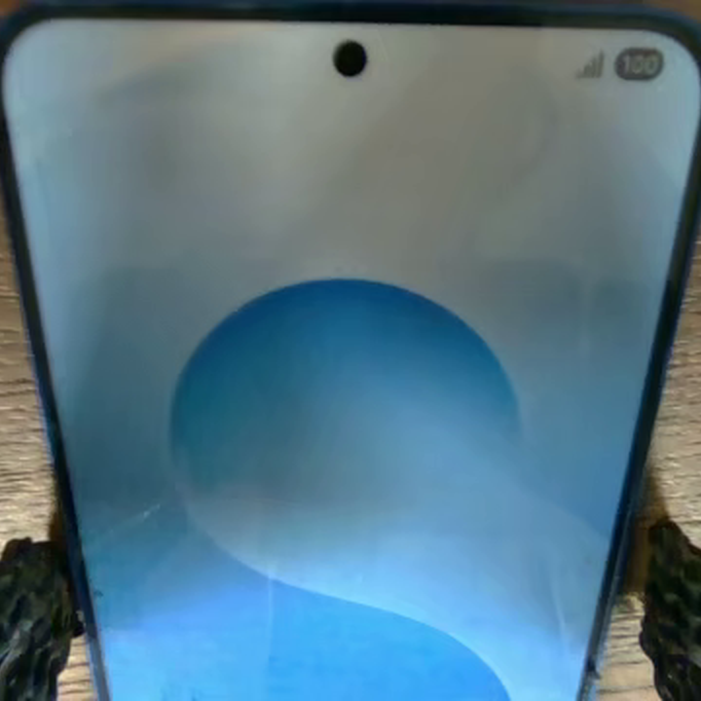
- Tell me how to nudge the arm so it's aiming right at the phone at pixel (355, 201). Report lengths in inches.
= 0.0 left, 2.2 up
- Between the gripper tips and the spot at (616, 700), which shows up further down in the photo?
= the spot at (616, 700)
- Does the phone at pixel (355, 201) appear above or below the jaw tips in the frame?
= above
